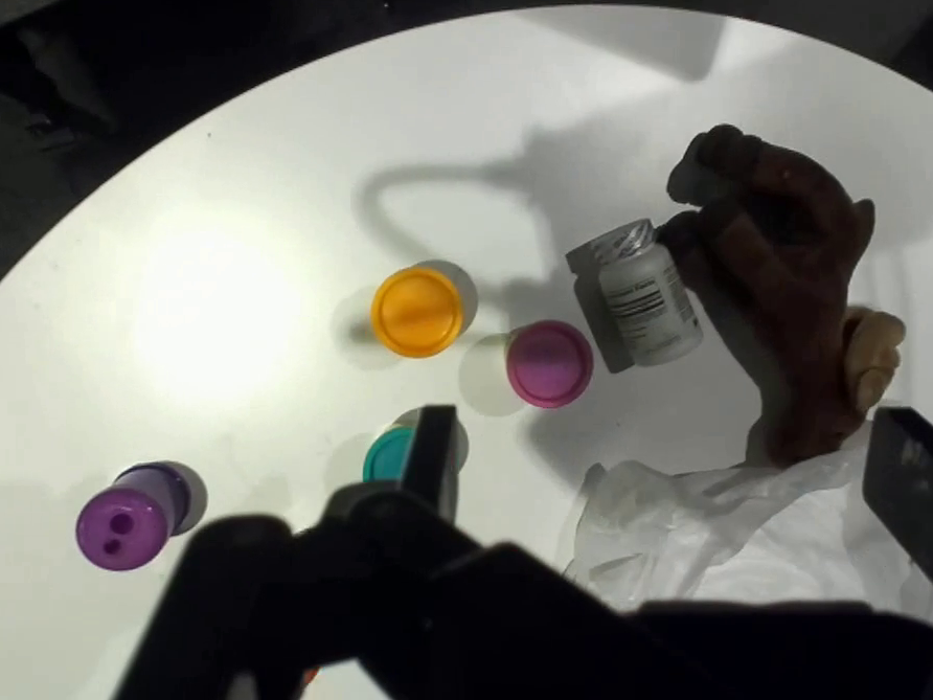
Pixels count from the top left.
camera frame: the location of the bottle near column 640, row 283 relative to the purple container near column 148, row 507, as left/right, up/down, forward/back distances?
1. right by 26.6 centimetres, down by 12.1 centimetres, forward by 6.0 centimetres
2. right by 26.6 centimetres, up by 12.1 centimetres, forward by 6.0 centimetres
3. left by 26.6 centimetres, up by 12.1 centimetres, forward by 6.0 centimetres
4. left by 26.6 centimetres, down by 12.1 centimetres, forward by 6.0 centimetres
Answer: 2.
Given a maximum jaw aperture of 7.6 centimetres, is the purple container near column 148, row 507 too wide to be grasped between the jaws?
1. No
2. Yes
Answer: 1.
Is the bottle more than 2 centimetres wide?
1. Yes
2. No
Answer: 1.
